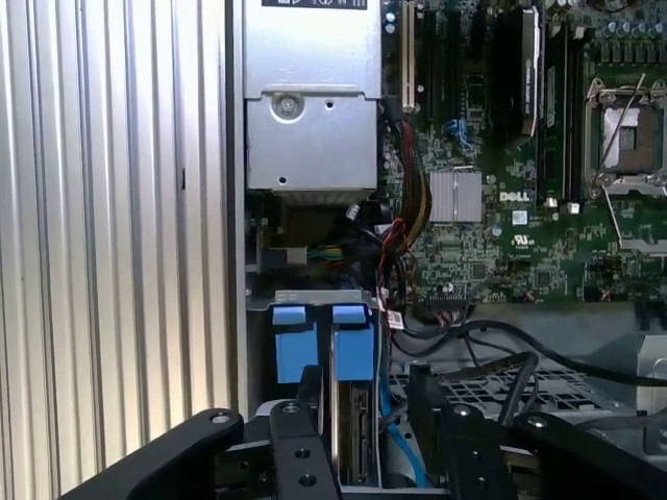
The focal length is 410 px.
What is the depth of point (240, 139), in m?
0.191
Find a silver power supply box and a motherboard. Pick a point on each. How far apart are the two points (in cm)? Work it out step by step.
Silver power supply box: at (314, 51), depth ≈ 19.6 cm
Motherboard: at (534, 103), depth ≈ 27.9 cm
Offset in the image plane ≈ 14.6 cm
Depth offset = 27.9 − 19.6 = 8.3 cm
Distance = √(offset in the image plane² + depth offset²) = √(14.6² + 8.3²) = 16.8 cm
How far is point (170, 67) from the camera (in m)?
0.356
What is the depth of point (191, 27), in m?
0.355
